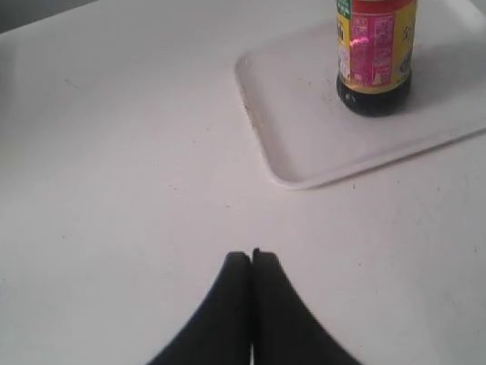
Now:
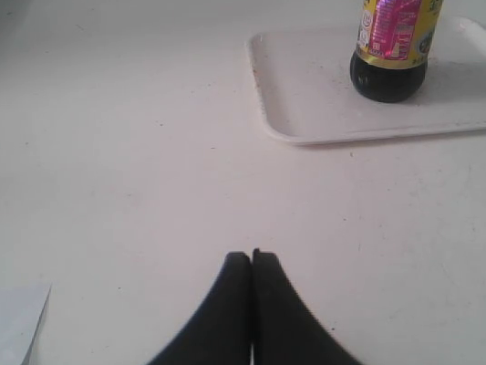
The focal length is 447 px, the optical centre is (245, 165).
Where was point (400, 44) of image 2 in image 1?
[381, 73]
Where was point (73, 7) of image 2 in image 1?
[56, 57]
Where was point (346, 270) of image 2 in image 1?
[367, 321]
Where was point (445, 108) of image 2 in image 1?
[436, 110]
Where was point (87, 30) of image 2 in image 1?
[78, 84]
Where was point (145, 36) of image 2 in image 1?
[134, 80]
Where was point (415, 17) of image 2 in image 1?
[390, 51]
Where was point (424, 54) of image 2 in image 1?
[406, 71]
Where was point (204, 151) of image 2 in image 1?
[220, 213]
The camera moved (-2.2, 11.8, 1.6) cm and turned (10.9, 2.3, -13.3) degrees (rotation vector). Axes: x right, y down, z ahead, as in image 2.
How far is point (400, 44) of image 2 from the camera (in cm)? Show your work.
Match in image 1: (381, 73)
Lens distortion: small
Corrected for the turn = (381, 73) rotated by (-10.9, -2.3, 13.3) degrees = (367, 190)
Parallax in y = 190 - 44 = 146 px
Pixels from centre = 190 - 165 = 25 px
Depth = (focal length * move down - pixels from centre * move ahead) / parallax = (447 * 11.8 - 25 * 1.6) / 146 = (5274.6 - 40) / 146 = 5234.6 / 146 = 35.9 cm
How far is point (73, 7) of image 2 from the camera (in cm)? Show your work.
Match in image 1: (56, 57)
Lens distortion: small
Corrected for the turn = (56, 57) rotated by (-10.9, -2.3, 13.3) degrees = (62, 101)
Parallax in y = 101 - 7 = 94 px
Pixels from centre = 101 - 165 = -64 px
Depth = (focal length * move down - pixels from centre * move ahead) / parallax = (447 * 11.8 - (-64) * 1.6) / 94 = (5274.6 - (-102.4)) / 94 = 5377 / 94 = 57.2 cm
